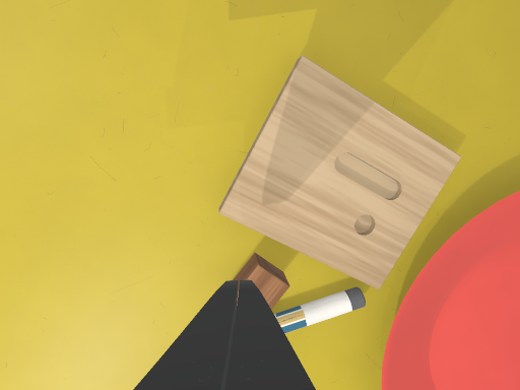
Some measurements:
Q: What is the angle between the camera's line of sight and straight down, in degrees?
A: 14
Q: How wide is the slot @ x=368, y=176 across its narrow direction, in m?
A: 0.013
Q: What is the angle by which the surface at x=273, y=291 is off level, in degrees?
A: 0
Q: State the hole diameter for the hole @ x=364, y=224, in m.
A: 0.013
